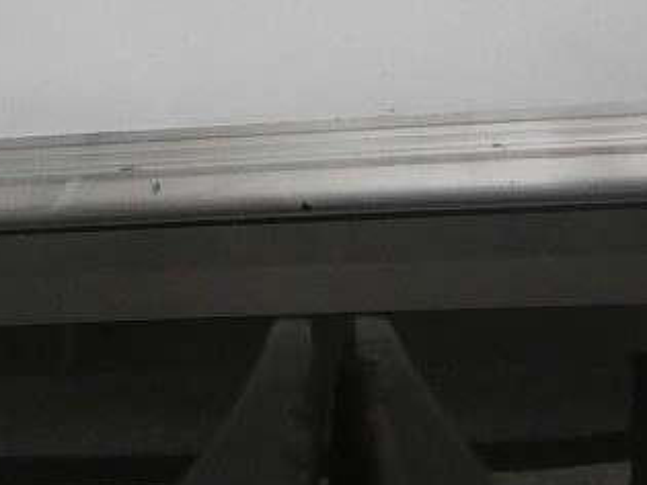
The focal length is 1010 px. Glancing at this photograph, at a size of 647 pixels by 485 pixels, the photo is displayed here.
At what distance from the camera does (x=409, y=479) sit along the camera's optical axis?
0.083 metres

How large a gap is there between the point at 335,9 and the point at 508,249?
0.064 m

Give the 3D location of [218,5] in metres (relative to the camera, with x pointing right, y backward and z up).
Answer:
(-0.024, -0.222, 0.053)

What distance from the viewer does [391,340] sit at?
0.106m

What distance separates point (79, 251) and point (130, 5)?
0.057 meters

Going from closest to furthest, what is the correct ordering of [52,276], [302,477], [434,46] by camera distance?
[302,477], [434,46], [52,276]

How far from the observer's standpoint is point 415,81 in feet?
0.716

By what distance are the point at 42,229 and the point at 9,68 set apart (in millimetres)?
38

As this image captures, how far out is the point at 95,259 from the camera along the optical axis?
0.233 m

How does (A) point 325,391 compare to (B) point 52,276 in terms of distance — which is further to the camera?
(B) point 52,276

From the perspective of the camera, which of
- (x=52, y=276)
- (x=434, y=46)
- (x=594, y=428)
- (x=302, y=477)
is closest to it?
(x=302, y=477)

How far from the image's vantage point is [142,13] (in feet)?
0.736

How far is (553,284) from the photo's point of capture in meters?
0.230

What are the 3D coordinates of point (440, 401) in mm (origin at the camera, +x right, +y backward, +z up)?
(35, -314, -47)

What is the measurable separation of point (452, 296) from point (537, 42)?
0.061 m

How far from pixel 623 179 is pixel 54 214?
0.125 m

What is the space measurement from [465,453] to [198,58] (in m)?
0.154

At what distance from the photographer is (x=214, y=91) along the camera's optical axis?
22.5 centimetres

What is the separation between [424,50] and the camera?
217 millimetres

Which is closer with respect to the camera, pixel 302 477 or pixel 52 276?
pixel 302 477

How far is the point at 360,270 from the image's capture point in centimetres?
22.7

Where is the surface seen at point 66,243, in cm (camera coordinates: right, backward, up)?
(-5.8, -23.1, 0.0)

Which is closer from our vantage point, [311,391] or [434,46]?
[311,391]
